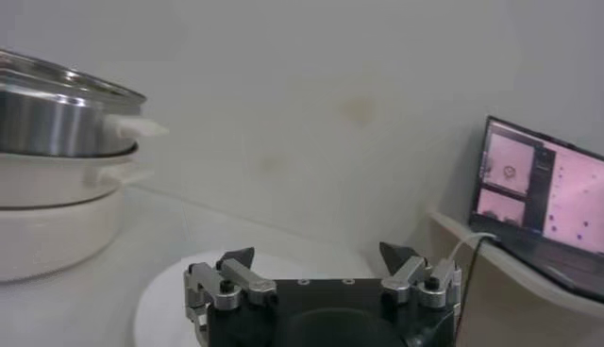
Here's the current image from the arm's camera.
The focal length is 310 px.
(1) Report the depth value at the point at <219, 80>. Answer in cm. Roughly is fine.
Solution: About 69 cm
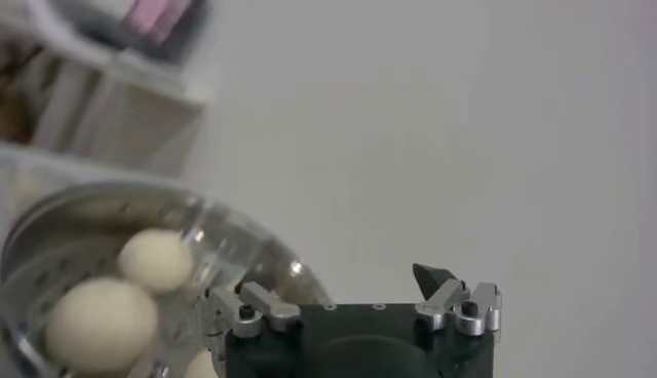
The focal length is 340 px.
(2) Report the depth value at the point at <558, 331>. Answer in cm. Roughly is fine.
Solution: About 42 cm
